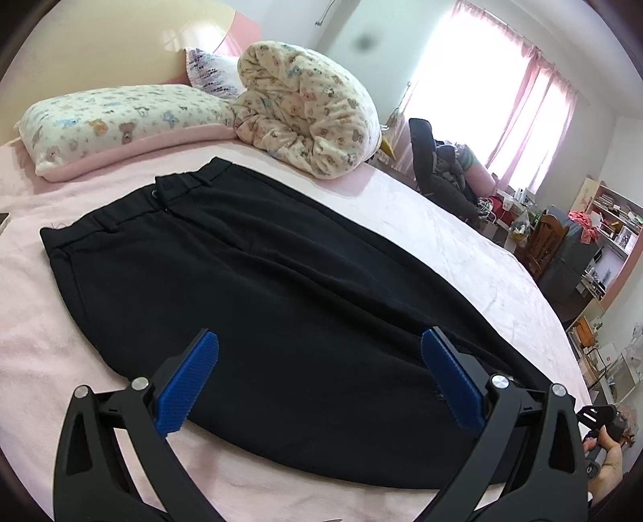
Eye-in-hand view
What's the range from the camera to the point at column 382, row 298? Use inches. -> 10.3 in
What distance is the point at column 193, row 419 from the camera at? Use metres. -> 0.115 m
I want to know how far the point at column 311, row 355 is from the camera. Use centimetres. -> 19.2 cm
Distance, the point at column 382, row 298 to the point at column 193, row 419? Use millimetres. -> 213 mm
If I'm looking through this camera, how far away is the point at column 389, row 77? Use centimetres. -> 162.4 cm
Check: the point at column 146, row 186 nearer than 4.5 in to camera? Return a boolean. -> false
